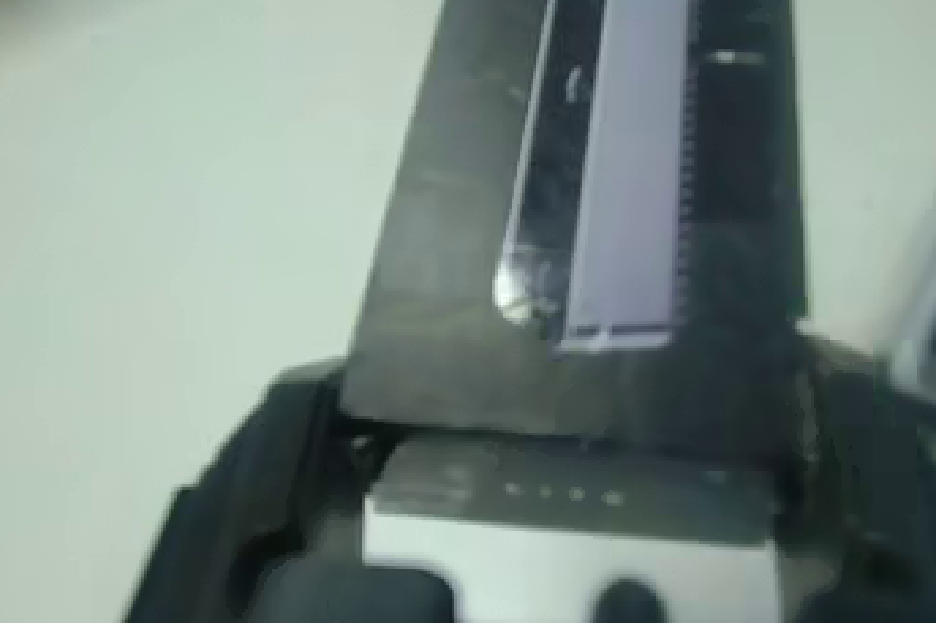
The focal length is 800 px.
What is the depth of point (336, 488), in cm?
8.9
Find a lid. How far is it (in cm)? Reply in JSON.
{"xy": [594, 142], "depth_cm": 10.9}
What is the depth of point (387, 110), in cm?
47.0
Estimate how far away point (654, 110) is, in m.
0.112
